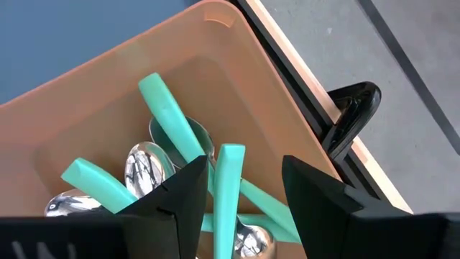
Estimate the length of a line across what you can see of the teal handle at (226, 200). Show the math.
Actual span: about 1.9 cm
Edges: (214, 199), (238, 202)
Span in the image = sqrt((238 - 214)^2 + (202 - 199)^2) = 24 px
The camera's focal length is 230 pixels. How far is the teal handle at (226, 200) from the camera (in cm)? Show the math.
Distance = focal length * actual span / span in the image = 230 * 1.9 / 24 = 18.2 cm
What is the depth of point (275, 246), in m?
0.201
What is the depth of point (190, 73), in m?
0.200
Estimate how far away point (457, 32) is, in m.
1.371
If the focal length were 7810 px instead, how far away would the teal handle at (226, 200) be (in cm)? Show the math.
Distance = focal length * actual span / span in the image = 7810 * 1.9 / 24 = 618.3 cm
